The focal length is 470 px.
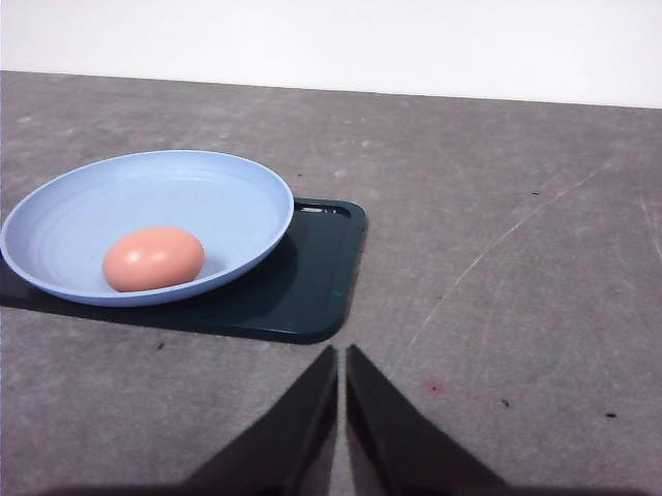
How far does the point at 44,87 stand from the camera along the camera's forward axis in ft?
2.296

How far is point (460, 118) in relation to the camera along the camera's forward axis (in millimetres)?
622

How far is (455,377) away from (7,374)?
0.249 metres

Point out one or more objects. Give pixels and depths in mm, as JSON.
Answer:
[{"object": "egg", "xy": [153, 259], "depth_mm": 280}, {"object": "plate", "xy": [229, 197], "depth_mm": 402}, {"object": "tray", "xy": [311, 280], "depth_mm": 328}]

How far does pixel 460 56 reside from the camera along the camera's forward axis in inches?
26.09

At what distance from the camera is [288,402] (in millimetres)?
91

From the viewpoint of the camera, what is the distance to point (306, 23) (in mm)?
671

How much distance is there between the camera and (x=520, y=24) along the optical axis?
631 mm

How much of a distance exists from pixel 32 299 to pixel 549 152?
0.510 meters

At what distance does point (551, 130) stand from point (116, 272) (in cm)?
52.7

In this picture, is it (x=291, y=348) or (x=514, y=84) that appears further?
(x=514, y=84)

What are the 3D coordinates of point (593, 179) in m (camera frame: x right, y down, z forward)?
(0.255, -0.068, 0.475)

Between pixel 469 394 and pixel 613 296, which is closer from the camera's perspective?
pixel 469 394

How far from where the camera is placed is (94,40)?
72.9 centimetres

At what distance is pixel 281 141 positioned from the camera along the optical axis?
21.49 inches

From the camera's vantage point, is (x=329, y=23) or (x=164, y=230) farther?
(x=329, y=23)

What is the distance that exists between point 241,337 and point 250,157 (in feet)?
0.880

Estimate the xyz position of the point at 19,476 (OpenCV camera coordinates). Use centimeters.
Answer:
(-14.6, 10.5, 21.1)
